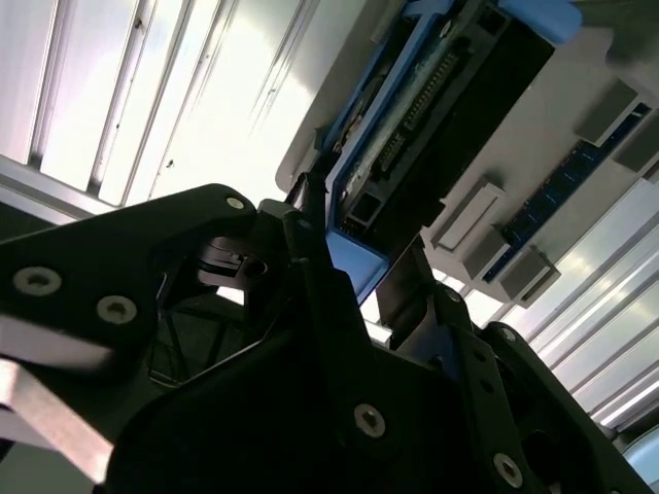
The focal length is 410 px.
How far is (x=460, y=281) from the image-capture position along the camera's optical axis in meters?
0.309

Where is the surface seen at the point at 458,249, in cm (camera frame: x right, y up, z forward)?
(9.2, -0.3, 28.6)

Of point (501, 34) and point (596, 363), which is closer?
point (501, 34)

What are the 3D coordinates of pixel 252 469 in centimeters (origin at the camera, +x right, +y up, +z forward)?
(-1.1, -3.2, 5.8)

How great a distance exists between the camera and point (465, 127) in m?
0.105

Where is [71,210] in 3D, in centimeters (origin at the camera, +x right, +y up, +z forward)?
(-18.3, 2.5, 29.0)

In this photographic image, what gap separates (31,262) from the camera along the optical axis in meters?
0.064

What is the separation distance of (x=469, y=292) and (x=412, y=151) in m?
0.241

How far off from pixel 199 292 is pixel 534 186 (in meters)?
0.244

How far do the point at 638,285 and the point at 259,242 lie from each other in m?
0.338

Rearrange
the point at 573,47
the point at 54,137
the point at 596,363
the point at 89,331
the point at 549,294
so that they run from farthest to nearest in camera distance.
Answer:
the point at 596,363, the point at 549,294, the point at 54,137, the point at 573,47, the point at 89,331

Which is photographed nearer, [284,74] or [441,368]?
[441,368]

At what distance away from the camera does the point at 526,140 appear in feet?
0.833

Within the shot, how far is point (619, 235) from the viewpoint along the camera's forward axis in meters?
0.296

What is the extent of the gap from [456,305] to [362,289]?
0.027 meters

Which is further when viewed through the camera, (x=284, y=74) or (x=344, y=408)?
(x=284, y=74)

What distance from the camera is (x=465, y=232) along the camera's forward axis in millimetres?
279

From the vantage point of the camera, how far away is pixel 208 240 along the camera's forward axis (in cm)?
9.5

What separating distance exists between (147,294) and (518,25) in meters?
0.098

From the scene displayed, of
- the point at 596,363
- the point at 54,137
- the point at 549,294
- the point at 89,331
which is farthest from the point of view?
the point at 596,363

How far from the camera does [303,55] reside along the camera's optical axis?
23.9 cm

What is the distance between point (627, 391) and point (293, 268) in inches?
16.72

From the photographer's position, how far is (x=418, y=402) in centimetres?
8.0
